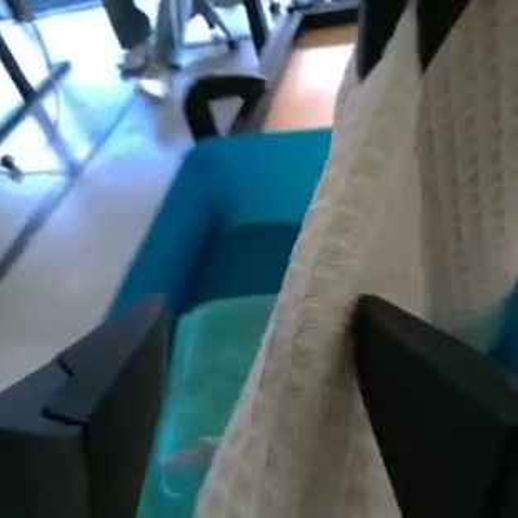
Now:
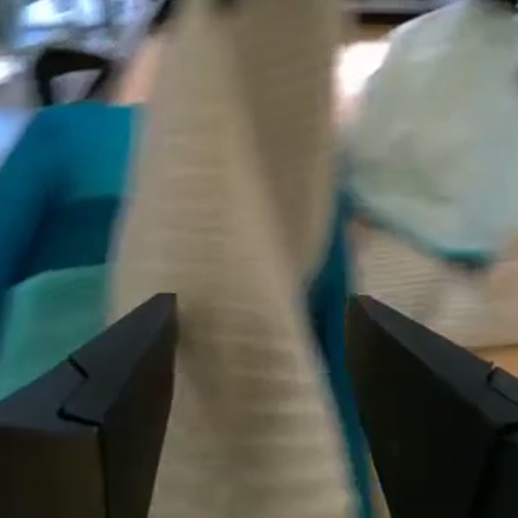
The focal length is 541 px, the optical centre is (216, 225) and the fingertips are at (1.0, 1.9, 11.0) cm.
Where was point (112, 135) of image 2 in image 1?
[264, 162]
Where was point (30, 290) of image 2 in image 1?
[199, 319]
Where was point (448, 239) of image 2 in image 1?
out of view
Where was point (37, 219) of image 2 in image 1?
[201, 243]
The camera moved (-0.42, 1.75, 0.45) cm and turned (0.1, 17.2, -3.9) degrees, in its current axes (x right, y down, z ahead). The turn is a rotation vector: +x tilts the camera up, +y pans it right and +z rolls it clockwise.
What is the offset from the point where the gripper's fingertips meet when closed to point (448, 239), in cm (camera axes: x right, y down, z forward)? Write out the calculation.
In image 1: out of view, so can't triangulate
Depth by eye ≈ 32.6 cm
Right of the camera = (x - centre x) · depth / focal length = (448 - 216) · 32.6 / 541 = 14.0 cm
Down from the camera = (y - centre y) · depth / focal length = (239 - 225) · 32.6 / 541 = 0.8 cm
From the fingertips = (right, down, depth) - fingertips = (14.0, 0.8, 32.6) - (1.0, 1.9, 11.0) = (13.0, -1.1, 21.6) cm
If I closed now, would that point be between the fingertips? no
